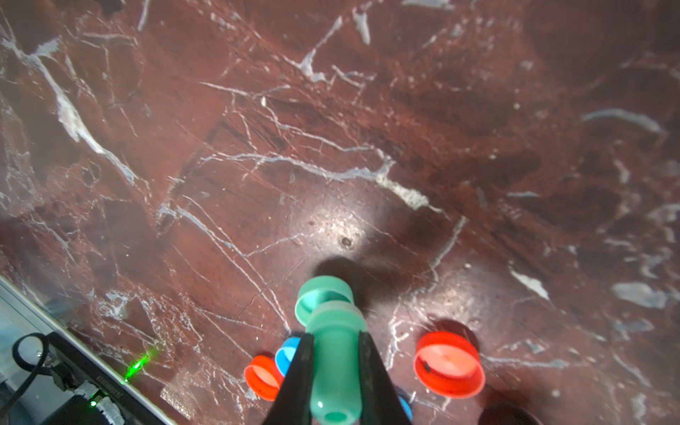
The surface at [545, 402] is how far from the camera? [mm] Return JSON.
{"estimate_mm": 97}
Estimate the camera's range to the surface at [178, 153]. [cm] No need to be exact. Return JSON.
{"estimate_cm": 12}
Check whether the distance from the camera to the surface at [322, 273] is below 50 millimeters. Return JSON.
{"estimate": false}
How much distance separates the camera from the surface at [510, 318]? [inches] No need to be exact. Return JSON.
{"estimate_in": 4}
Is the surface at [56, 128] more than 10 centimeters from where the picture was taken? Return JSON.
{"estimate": true}
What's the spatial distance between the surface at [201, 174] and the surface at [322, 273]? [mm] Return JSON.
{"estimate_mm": 77}
